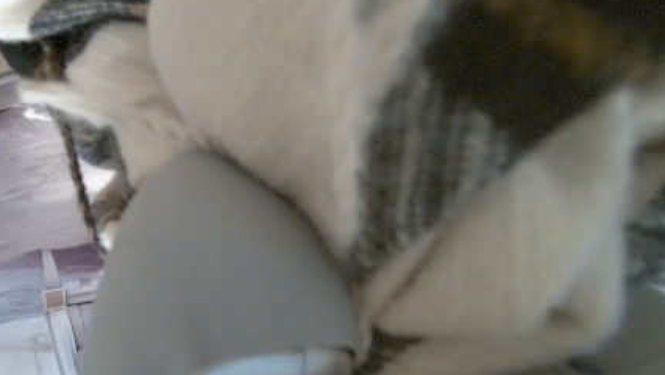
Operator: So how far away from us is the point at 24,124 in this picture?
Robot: Around 37.8 cm
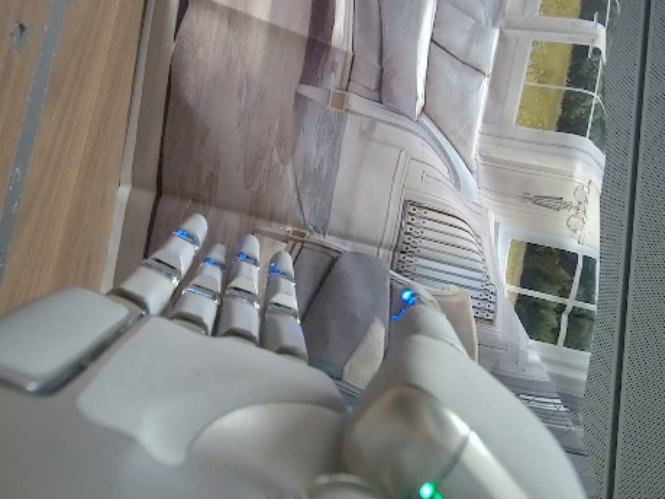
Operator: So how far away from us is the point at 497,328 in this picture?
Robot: Around 53.8 cm
